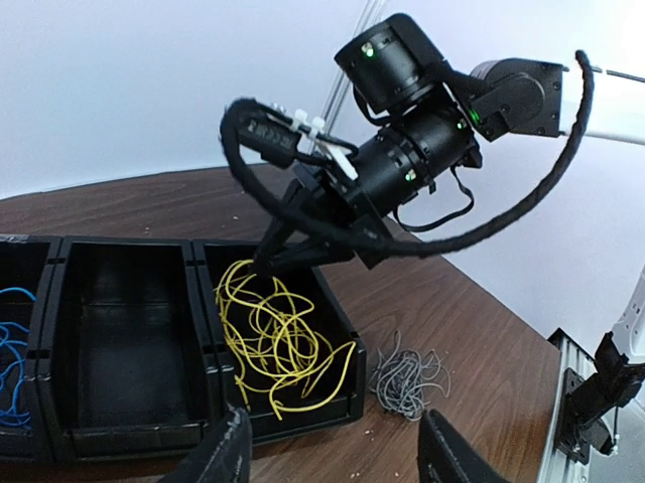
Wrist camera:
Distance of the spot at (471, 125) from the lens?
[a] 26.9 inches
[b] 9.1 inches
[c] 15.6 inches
b
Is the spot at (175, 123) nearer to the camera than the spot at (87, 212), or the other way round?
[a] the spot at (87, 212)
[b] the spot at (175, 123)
a
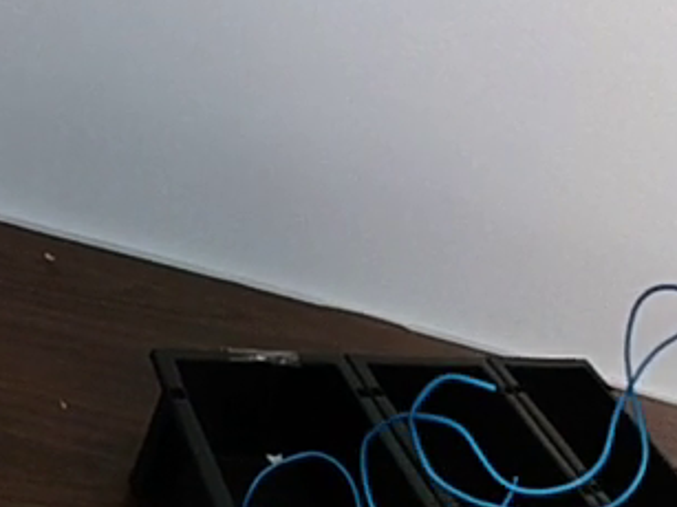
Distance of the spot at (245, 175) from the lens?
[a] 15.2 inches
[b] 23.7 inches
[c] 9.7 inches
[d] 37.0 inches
b
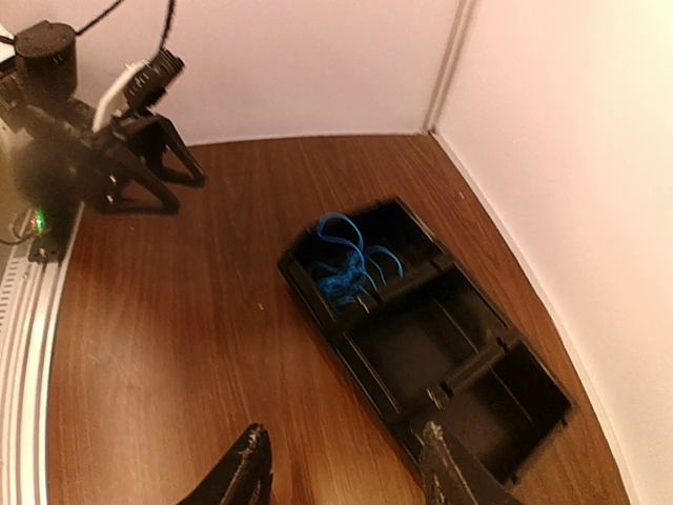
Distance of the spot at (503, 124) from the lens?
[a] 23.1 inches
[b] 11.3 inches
a
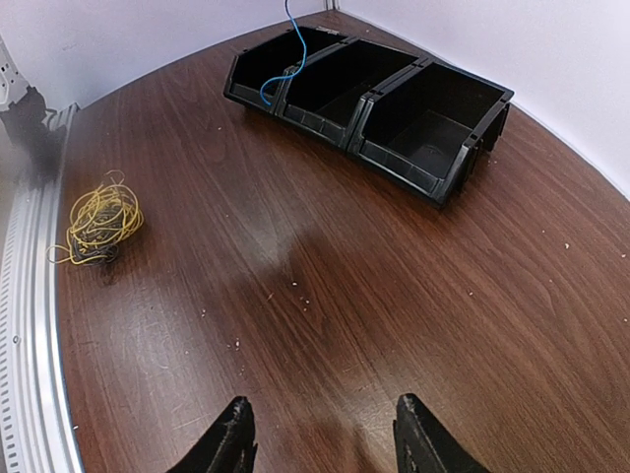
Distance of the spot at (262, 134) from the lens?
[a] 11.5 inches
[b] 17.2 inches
b
